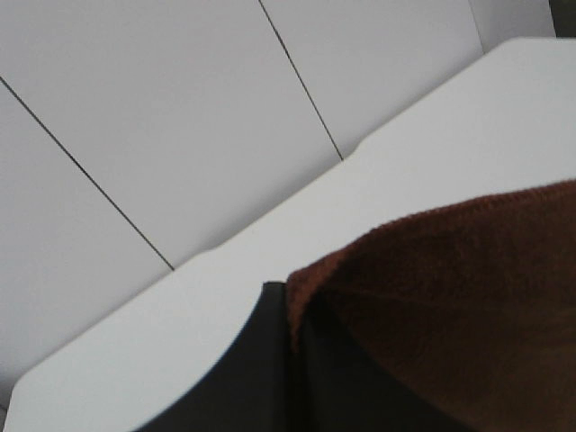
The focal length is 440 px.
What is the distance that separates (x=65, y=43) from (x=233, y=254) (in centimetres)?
42.2

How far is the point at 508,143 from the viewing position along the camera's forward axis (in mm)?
666

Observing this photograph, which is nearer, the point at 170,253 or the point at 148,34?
the point at 148,34

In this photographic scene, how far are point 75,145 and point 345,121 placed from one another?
1.616 ft

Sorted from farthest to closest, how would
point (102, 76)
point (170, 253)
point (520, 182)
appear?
point (170, 253)
point (102, 76)
point (520, 182)

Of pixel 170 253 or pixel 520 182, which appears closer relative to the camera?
pixel 520 182

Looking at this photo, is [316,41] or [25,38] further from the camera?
[316,41]

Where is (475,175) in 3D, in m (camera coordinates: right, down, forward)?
(0.272, -0.030, 0.643)

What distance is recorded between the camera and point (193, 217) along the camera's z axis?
32.73 inches

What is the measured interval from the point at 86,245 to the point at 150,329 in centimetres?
18.6

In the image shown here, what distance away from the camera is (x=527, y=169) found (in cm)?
60.3

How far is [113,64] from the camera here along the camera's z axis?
0.696 m

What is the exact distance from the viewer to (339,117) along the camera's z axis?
882 mm

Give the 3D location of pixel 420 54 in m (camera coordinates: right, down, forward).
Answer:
(0.273, -0.289, 0.908)

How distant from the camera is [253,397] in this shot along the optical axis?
0.067 metres

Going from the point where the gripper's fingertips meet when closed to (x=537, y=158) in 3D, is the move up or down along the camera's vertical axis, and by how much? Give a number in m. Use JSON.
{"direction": "up", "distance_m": 0.083}

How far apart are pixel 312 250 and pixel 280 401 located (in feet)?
2.050

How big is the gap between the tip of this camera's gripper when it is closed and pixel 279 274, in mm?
567

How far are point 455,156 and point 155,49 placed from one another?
1.659ft

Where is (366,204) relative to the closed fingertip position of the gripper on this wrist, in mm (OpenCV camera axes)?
(130, -18, 595)

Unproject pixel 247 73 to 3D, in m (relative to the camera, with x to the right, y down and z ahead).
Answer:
(-0.069, -0.216, 0.780)

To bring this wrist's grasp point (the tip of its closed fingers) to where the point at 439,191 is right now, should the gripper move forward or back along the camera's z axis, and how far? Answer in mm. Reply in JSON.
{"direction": "forward", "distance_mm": 535}

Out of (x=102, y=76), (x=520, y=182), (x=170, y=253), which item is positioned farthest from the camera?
(x=170, y=253)

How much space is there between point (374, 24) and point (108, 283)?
0.688 m

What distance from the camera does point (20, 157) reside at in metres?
0.689

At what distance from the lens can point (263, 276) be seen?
2.285ft

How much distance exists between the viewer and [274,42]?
0.782m
